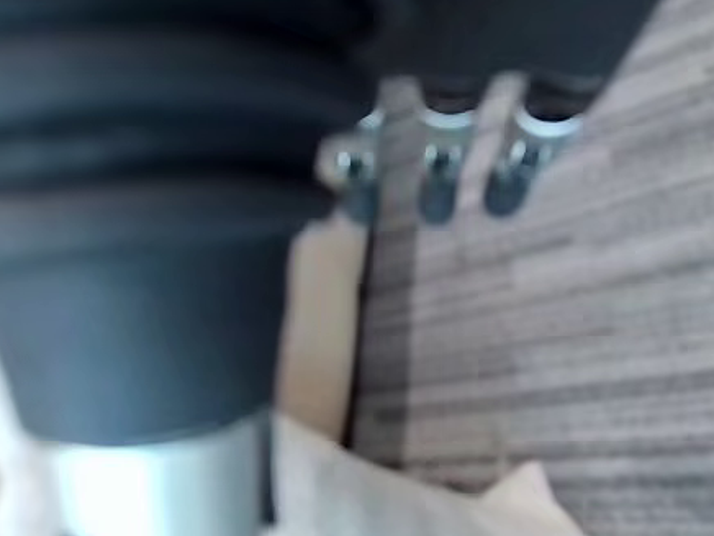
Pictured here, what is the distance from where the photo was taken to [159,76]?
5.0 centimetres

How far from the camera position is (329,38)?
6.5 centimetres

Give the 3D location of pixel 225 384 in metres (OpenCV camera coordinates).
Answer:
(-0.017, 0.015, 0.062)

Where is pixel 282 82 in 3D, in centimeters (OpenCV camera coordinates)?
(-0.8, -2.0, 5.7)

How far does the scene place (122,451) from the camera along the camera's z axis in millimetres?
60

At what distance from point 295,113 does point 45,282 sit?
0.03 meters

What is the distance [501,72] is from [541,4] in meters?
0.01

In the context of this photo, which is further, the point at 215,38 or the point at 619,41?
the point at 619,41

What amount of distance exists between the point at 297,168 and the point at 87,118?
0.02m

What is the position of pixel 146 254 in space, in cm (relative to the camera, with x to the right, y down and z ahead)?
(-2.2, -0.1, 5.4)

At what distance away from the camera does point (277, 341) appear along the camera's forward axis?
2.68 inches

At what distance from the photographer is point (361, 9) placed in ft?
0.22

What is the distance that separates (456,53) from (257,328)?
0.171 feet

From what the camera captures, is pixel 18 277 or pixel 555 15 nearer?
pixel 18 277

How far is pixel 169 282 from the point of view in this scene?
0.182 ft

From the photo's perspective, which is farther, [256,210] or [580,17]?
[580,17]

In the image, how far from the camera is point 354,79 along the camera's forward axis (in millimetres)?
66

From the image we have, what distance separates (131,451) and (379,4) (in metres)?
0.07

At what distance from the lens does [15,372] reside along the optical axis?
59 millimetres

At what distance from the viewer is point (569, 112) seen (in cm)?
11.8
